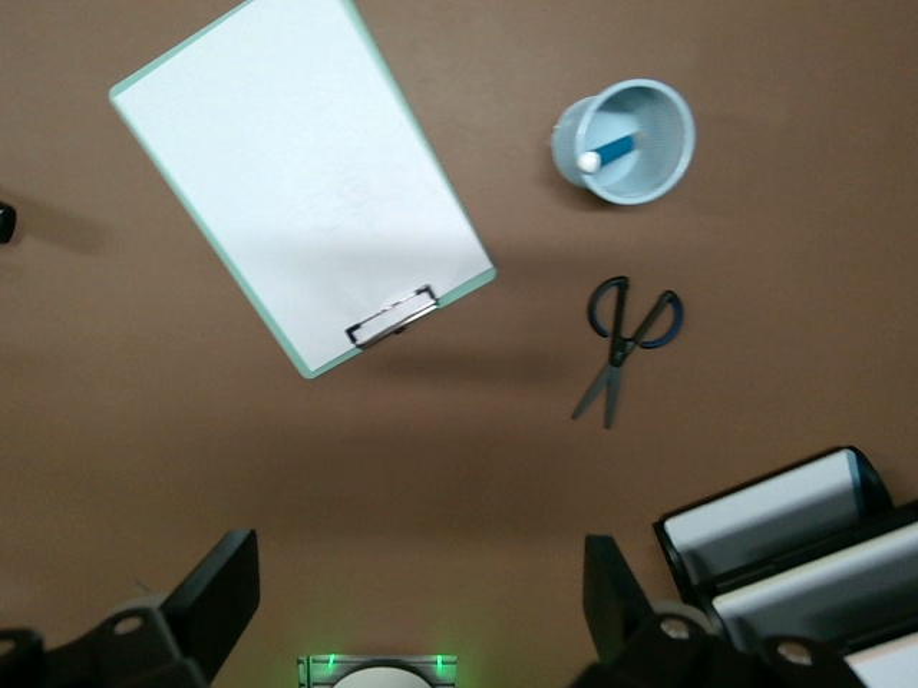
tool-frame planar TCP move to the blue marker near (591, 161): Right by 106 millimetres / up by 165 millimetres
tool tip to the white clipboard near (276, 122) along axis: 355 millimetres
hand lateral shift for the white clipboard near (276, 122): Left by 151 millimetres
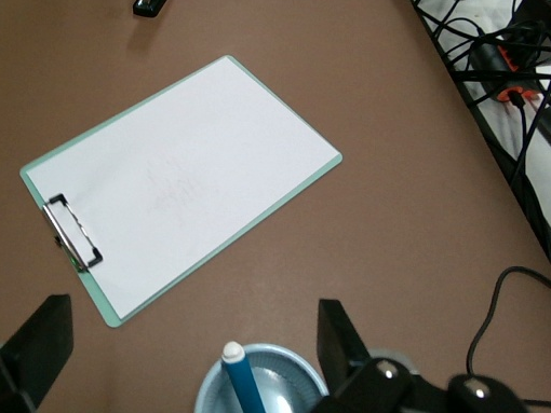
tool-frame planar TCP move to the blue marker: Right by 17 millimetres / down by 82 millimetres
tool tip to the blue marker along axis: 93 millimetres
